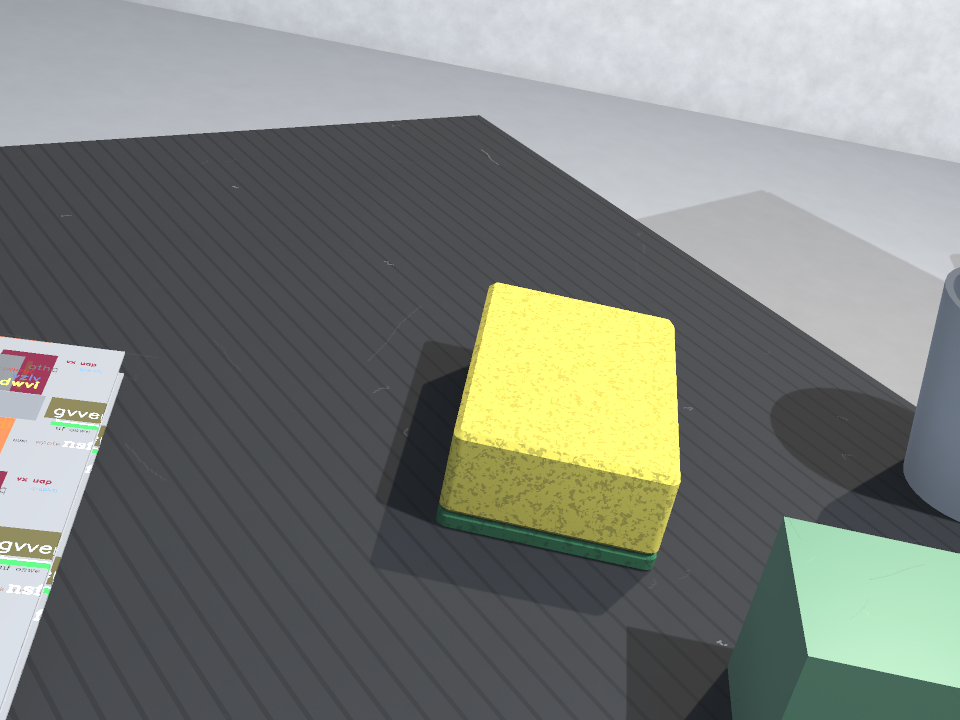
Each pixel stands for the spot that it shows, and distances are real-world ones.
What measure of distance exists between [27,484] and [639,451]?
0.189 meters

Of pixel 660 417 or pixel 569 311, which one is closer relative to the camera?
pixel 660 417

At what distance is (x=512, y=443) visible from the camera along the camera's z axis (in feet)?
1.330

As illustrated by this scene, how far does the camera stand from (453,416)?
0.482 metres

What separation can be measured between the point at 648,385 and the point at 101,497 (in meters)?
0.187

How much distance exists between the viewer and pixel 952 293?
466 mm

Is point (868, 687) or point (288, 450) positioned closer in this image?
point (868, 687)

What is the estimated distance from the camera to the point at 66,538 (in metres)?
0.383

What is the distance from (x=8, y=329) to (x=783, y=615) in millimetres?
299

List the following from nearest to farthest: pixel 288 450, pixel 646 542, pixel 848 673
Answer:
pixel 848 673
pixel 646 542
pixel 288 450

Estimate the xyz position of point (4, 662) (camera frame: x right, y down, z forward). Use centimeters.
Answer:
(-12.0, 7.6, 32.6)

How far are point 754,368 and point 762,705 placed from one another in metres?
0.237

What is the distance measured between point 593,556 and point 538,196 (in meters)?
0.300

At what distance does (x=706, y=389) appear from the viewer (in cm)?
53.5

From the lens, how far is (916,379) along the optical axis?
7.277 feet

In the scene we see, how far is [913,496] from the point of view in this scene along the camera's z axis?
49.2cm

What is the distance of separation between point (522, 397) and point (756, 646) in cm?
11.5

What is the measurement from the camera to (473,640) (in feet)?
1.244

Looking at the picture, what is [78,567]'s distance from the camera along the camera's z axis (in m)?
0.375

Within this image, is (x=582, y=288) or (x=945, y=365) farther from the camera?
(x=582, y=288)

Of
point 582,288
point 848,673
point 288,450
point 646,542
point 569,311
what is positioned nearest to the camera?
point 848,673

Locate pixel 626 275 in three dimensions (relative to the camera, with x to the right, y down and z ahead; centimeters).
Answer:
(7.0, -4.0, 61.6)

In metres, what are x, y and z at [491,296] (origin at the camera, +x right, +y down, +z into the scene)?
(0.004, -0.024, 0.489)
